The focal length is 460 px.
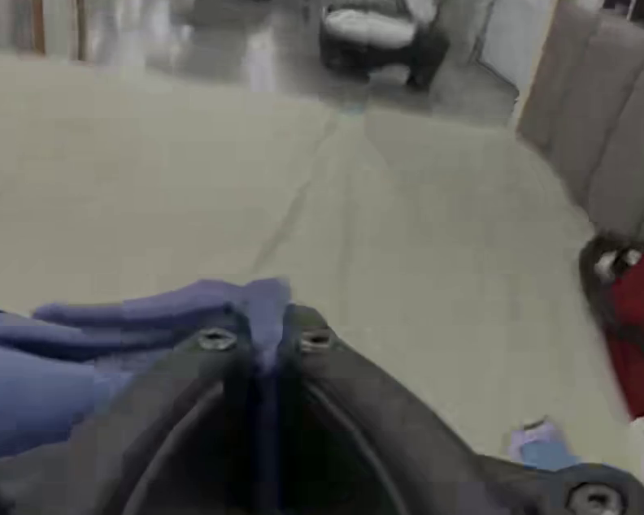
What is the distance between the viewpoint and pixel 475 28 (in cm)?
300.4

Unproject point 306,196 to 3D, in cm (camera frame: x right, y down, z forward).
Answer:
(-2.4, -9.0, 69.1)

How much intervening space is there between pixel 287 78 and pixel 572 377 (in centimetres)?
203.9

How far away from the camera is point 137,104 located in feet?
2.594

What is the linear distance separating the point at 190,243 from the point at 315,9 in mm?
3454

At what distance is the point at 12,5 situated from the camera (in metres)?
2.367

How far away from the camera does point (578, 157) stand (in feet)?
2.650

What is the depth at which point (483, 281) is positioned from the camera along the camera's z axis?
2.050 feet

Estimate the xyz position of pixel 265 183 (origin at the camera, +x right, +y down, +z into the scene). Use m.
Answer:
(-0.086, -0.111, 0.695)

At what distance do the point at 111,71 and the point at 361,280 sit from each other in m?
0.725

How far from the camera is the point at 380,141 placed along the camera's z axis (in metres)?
0.875

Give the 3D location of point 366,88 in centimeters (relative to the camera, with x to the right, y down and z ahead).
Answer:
(24.3, -87.3, 229.1)

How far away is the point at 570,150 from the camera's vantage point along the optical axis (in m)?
0.835

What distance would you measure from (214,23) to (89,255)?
8.892ft

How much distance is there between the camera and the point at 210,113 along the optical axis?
0.825m

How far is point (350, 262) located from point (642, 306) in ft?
1.291

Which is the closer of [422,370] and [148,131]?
[422,370]

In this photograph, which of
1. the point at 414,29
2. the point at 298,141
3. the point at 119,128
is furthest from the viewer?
the point at 414,29

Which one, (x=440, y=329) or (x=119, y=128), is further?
(x=119, y=128)

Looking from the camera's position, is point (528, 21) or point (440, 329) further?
point (528, 21)

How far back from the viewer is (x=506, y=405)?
1.577ft

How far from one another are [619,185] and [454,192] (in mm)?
299

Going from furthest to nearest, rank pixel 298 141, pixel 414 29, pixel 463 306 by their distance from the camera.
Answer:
pixel 414 29 → pixel 298 141 → pixel 463 306
